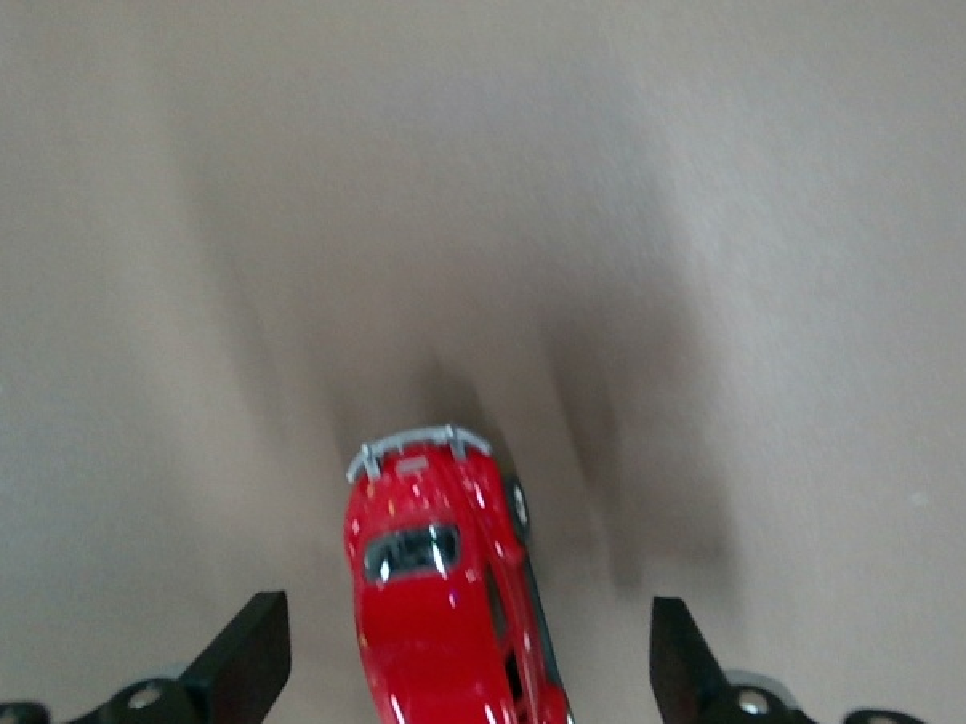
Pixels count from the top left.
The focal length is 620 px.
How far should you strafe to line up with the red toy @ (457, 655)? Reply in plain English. 0.1 in to the left, approximately.
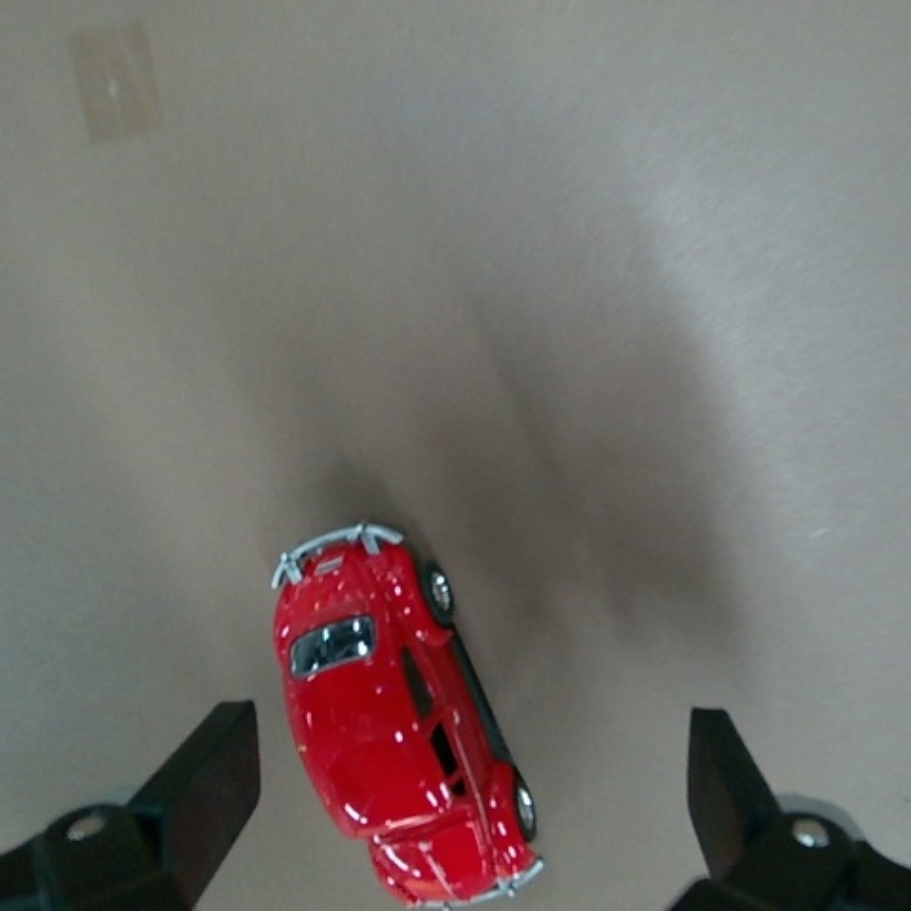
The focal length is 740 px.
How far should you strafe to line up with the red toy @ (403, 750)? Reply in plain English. 0.8 in to the left, approximately.
